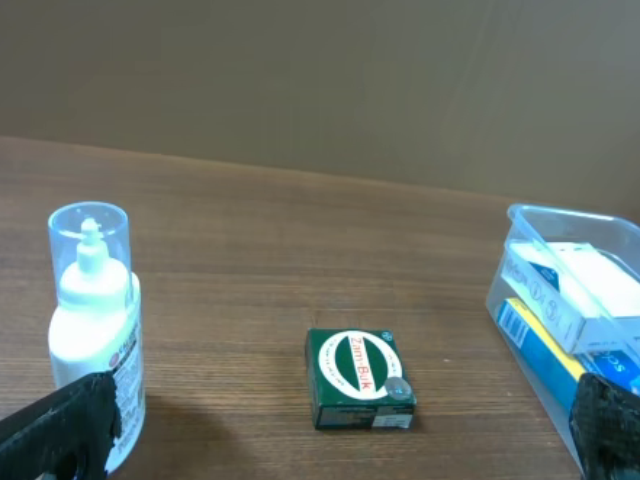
**Would a 30 centimetres advance of the TCP along its approach vector fall short of the green box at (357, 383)?**
Nope.

**How far to the side of the end effector does the green box lie? Answer in cm.**
0.5 to the right

**L/R offset to the bottle from the tips? Answer in cm.**
10.5 to the left

**What's the approach distance from the fingertips to the bottle? Answer in cm.**
8.4

